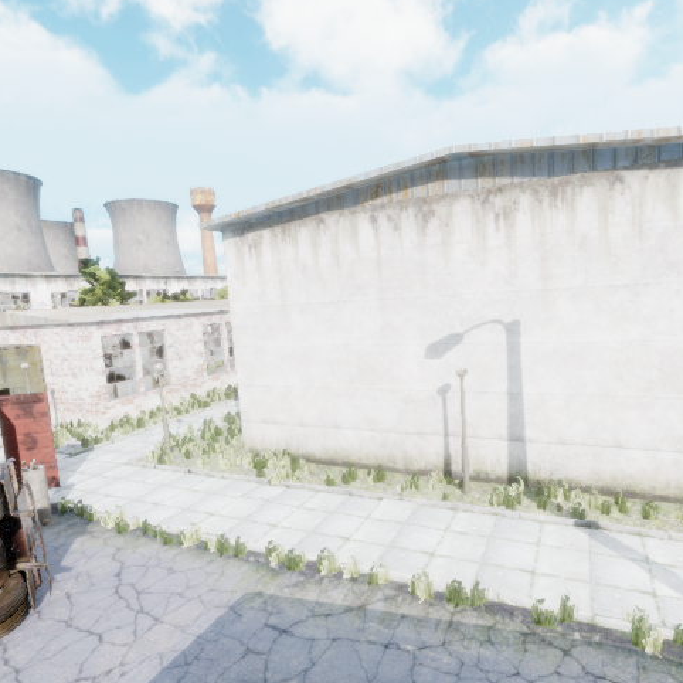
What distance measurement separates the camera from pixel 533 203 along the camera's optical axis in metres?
11.0

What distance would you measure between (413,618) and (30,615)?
23.0 ft

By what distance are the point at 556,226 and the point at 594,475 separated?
638 centimetres

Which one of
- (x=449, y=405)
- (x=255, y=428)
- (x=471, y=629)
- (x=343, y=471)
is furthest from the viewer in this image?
(x=255, y=428)

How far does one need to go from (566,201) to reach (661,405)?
5387 millimetres

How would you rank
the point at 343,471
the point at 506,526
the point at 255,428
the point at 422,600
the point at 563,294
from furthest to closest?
the point at 255,428 → the point at 343,471 → the point at 563,294 → the point at 506,526 → the point at 422,600

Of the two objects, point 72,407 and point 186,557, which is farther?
point 72,407

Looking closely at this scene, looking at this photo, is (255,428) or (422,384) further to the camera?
(255,428)

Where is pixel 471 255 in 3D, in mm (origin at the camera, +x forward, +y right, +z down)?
(11854, 3498, -2293)

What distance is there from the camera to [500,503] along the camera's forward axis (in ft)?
35.6

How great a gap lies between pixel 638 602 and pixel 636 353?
18.1ft

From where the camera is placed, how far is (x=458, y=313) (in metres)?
12.2

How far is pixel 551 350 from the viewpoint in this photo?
36.5 ft

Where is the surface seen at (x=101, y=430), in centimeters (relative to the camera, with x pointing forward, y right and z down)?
(2205, -1096, 409)

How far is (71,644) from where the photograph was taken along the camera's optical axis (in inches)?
313

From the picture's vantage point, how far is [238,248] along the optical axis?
15.5 metres

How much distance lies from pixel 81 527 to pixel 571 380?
13.1 meters

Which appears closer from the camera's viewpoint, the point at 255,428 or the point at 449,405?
the point at 449,405

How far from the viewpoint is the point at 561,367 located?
11.1 meters

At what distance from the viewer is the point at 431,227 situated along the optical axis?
12285 mm

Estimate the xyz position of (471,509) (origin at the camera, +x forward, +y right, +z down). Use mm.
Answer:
(10848, 3215, 4122)

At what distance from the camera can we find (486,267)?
11.7 m

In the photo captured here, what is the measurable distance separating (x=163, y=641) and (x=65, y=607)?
2.54m
